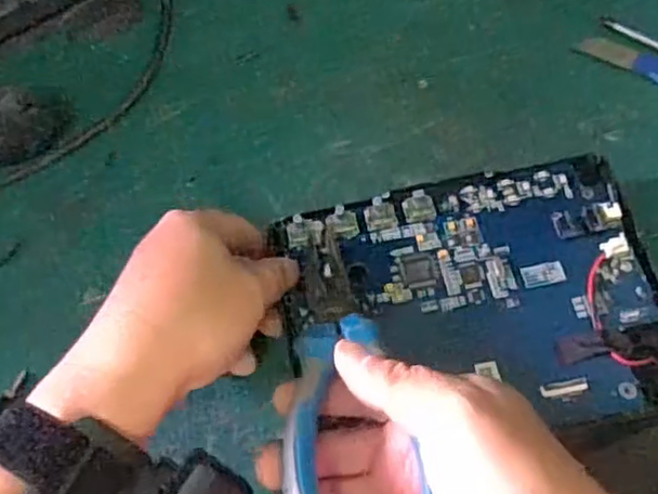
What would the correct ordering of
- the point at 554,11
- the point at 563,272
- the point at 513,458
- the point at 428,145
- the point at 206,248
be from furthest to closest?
1. the point at 554,11
2. the point at 428,145
3. the point at 563,272
4. the point at 206,248
5. the point at 513,458

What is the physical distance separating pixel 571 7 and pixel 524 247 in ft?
0.699

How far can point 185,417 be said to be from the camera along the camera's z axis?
1.128 ft

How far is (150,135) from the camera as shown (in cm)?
44.8

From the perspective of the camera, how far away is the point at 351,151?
42.8 centimetres

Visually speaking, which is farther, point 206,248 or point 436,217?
point 436,217

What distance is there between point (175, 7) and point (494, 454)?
1.350 ft

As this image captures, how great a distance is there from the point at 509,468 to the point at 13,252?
308 millimetres

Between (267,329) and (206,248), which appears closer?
(206,248)

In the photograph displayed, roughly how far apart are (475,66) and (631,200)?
0.132 m

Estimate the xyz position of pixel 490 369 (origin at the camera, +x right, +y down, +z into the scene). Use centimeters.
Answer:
(7.5, 5.7, 32.5)

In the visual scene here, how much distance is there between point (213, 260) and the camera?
296 mm

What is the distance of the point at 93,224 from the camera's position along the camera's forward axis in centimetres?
41.5

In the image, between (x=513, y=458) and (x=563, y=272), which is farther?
(x=563, y=272)

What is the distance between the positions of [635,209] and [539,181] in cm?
6.8

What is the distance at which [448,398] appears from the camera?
0.240 m

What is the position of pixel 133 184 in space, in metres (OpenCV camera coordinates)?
(-0.118, -0.038, 0.429)

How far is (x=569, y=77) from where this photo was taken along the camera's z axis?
0.444 m

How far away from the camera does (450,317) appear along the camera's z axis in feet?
1.117

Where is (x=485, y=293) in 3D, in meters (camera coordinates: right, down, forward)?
(0.077, 0.022, 0.344)

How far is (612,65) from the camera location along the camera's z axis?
1.471 ft

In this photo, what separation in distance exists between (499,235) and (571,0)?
21.6 centimetres

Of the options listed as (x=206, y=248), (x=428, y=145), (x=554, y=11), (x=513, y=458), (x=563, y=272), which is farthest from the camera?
(x=554, y=11)
